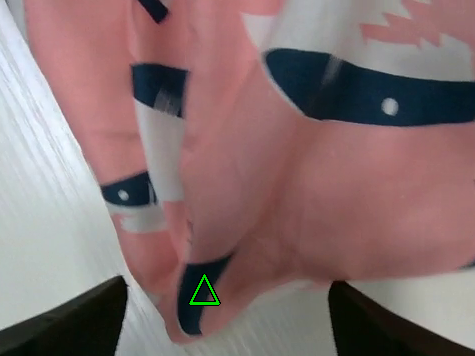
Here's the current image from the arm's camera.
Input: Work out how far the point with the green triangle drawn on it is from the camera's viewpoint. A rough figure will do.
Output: 15 centimeters
